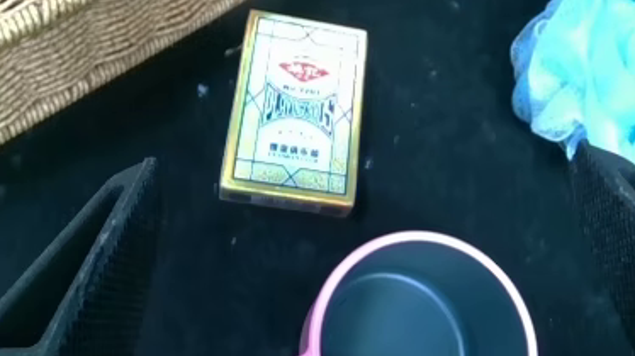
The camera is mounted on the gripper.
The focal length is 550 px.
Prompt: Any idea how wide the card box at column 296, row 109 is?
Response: 2.4 inches

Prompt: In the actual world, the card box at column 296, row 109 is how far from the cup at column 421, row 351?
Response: 4.9 inches

